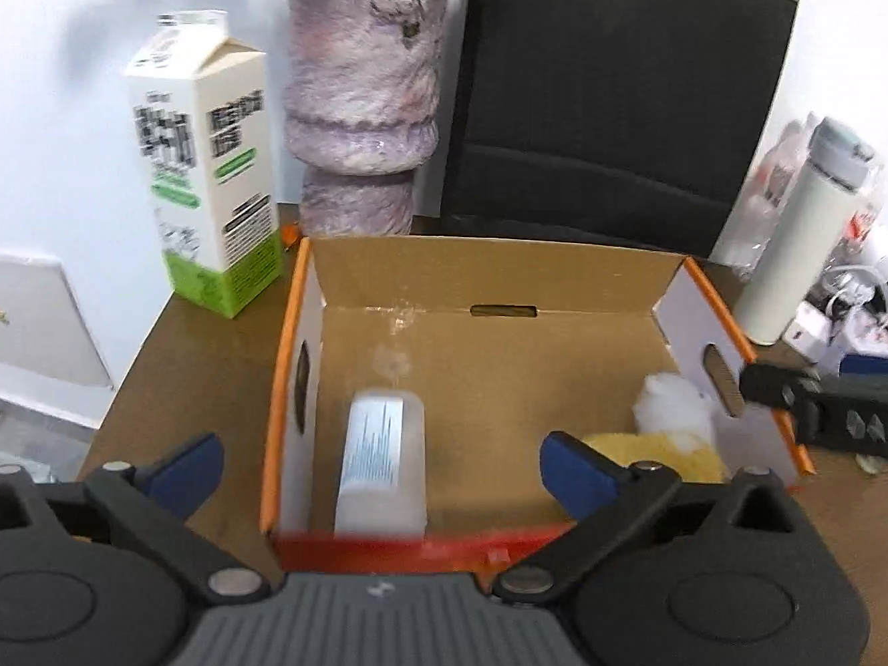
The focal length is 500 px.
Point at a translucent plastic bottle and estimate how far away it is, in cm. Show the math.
Pixel: (383, 461)
Endpoints: (342, 463), (425, 464)
Size in the image = sqrt((425 - 342)**2 + (464 - 463)**2) = 83 px
Actual size ~ 4.1 cm
Distance from the camera = focal length * actual size / size in the image = 500 * 4.1 / 83 = 24.7 cm
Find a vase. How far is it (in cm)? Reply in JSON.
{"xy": [363, 107], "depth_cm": 34.0}
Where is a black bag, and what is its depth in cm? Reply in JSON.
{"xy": [610, 94], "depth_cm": 32.1}
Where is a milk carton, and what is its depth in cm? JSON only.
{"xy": [209, 161], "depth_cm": 29.5}
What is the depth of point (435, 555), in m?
0.203
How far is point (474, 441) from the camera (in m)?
0.316
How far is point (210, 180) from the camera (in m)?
0.303
